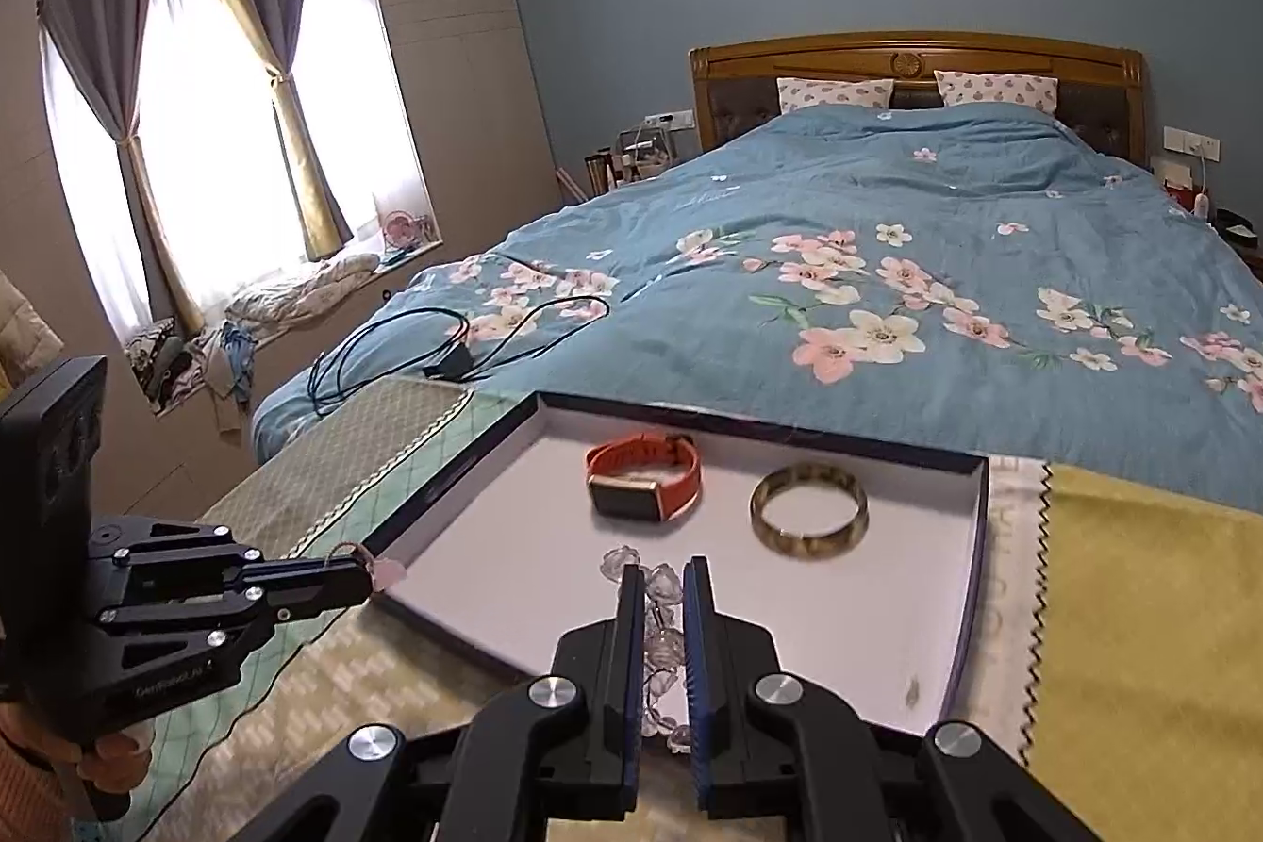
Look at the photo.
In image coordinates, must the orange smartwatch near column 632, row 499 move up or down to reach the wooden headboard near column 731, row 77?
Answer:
up
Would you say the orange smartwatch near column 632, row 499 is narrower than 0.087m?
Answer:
yes
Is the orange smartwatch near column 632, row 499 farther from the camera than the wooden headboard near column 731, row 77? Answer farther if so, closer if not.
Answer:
closer
